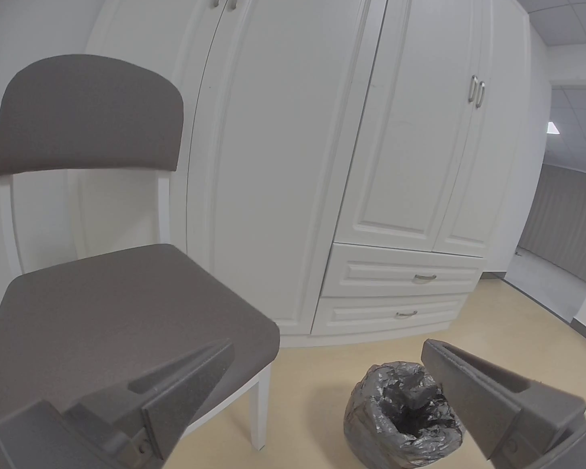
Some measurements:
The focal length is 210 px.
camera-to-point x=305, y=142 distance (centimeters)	48.8
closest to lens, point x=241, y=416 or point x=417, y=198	point x=241, y=416
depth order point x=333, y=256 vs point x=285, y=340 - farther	point x=285, y=340
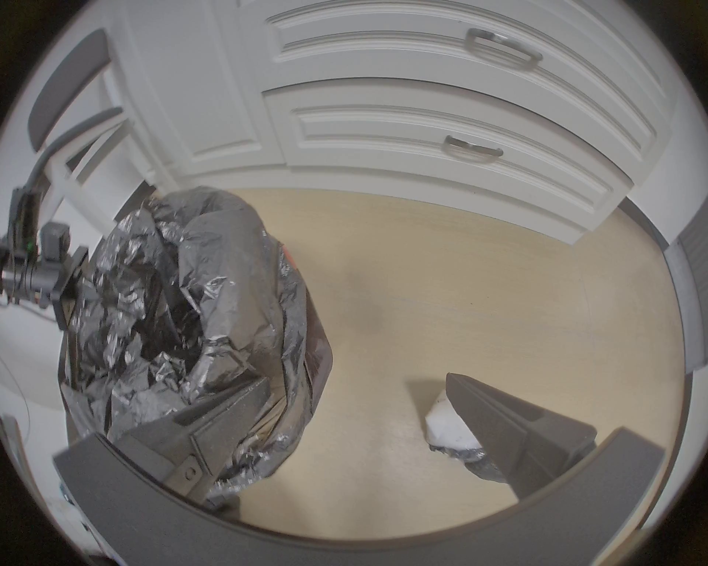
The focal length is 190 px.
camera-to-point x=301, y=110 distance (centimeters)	28.1
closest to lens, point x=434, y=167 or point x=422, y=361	point x=422, y=361
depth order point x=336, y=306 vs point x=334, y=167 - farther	point x=334, y=167
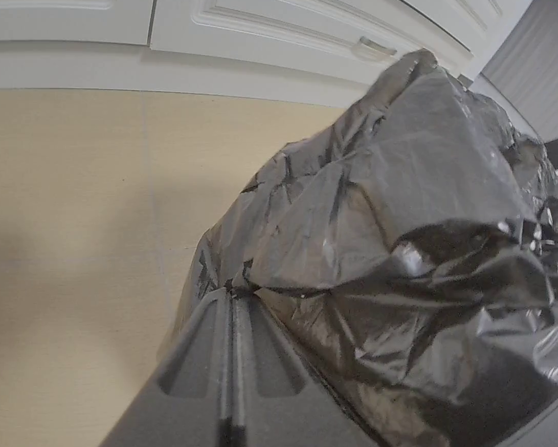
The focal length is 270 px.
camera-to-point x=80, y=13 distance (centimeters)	18.4
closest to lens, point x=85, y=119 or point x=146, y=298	point x=146, y=298
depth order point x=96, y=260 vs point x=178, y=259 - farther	point x=178, y=259
